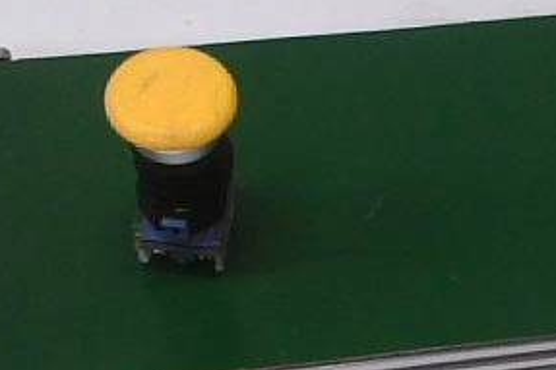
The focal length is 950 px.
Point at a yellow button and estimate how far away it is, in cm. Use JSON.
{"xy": [173, 99], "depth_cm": 28.0}
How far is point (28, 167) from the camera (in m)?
0.351
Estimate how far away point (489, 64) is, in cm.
38.8
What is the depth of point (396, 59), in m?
0.387
